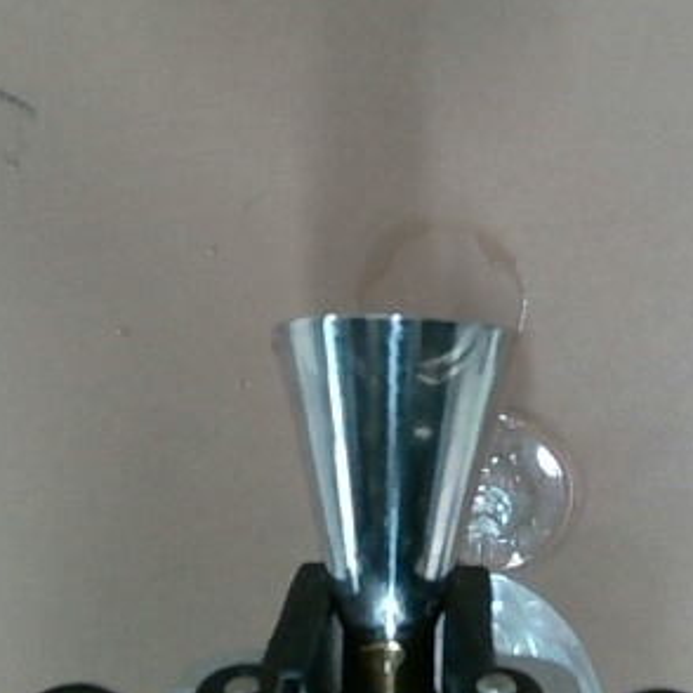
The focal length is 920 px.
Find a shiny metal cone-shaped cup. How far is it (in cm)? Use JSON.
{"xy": [397, 392], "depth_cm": 13.4}
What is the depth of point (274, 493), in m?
0.38
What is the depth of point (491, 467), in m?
0.35
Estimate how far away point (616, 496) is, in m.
0.36
